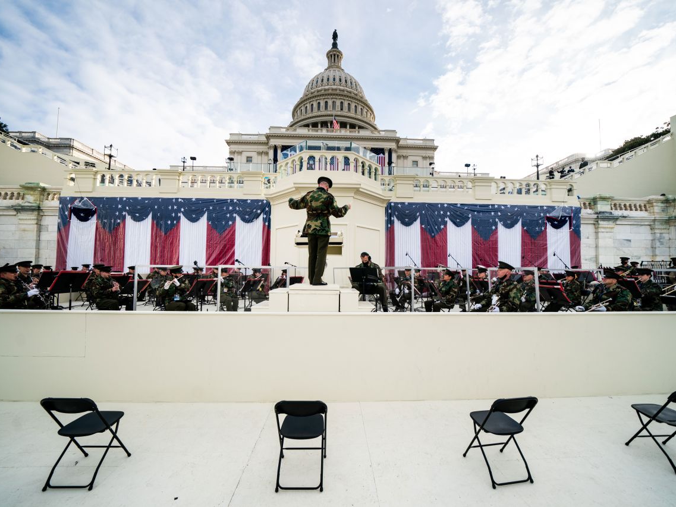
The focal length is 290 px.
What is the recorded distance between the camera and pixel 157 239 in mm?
13417

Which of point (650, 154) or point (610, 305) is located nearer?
point (610, 305)

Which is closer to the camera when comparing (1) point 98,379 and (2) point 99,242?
(1) point 98,379

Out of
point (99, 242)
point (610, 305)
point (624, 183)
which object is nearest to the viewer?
point (610, 305)

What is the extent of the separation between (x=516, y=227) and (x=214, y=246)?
1398 centimetres

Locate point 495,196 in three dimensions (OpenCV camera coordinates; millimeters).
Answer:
(7527, -2729, 13798)

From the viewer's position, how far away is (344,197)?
33.2 ft

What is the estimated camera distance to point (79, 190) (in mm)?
13426

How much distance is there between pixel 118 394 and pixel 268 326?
2.45 metres

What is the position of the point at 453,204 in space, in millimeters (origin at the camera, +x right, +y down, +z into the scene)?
(5380, -2302, 13520)

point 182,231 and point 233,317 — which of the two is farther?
point 182,231

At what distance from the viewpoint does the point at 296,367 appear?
14.7ft

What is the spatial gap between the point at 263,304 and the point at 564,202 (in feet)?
48.7

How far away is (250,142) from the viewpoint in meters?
52.3

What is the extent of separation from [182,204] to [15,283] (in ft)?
24.0

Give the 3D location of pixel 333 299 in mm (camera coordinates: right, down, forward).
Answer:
(-77, 811, 5165)

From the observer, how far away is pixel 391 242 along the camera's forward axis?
13182mm

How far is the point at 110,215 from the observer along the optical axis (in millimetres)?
13368

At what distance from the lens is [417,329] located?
4493mm

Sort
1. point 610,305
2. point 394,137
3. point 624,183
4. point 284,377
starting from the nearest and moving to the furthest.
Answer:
point 284,377, point 610,305, point 624,183, point 394,137

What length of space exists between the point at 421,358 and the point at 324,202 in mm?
3163

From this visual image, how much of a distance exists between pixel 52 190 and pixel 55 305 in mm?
8725

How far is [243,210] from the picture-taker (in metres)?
13.4
